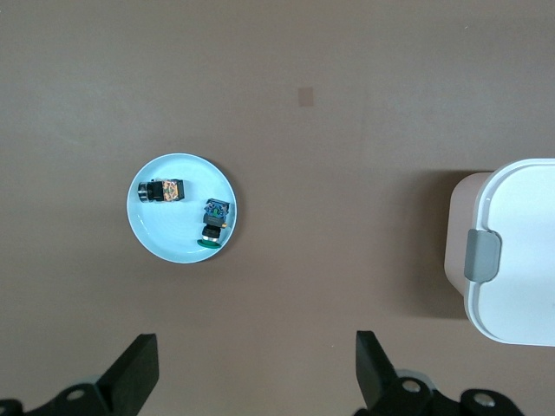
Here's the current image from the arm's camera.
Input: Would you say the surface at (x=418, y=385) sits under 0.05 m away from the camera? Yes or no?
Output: No.
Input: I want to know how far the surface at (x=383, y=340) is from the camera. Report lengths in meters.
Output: 0.593 m.
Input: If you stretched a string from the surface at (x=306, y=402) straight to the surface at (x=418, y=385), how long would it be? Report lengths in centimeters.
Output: 59.7 cm.
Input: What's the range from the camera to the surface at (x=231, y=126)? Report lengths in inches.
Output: 21.7 in.
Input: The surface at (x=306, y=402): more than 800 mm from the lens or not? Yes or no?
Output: No.
